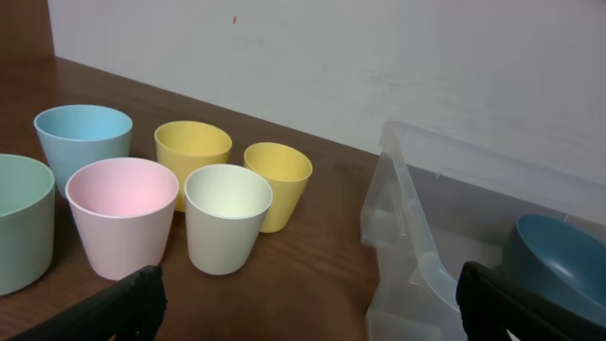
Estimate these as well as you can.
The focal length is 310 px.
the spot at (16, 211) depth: 19.3 cm
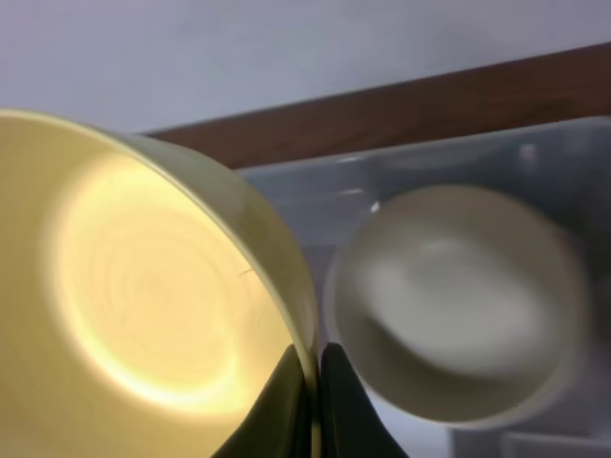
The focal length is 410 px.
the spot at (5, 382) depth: 13.5 cm
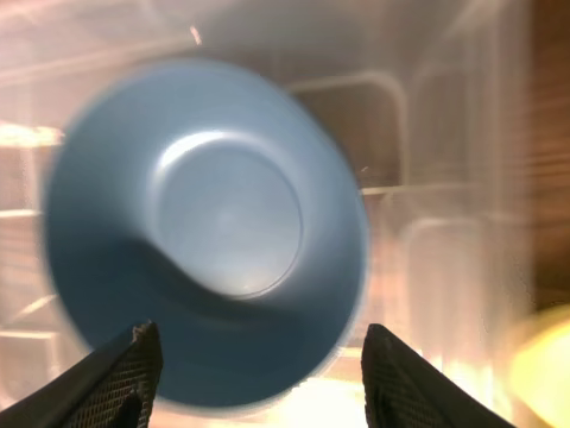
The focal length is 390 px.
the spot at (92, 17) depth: 28.2 cm
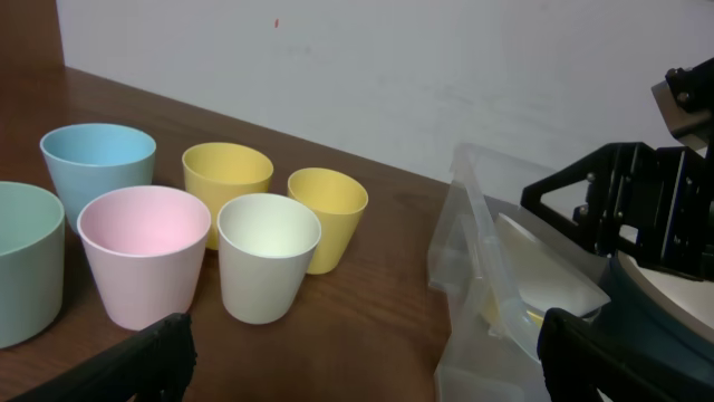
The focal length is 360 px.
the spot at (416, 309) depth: 35.4 cm
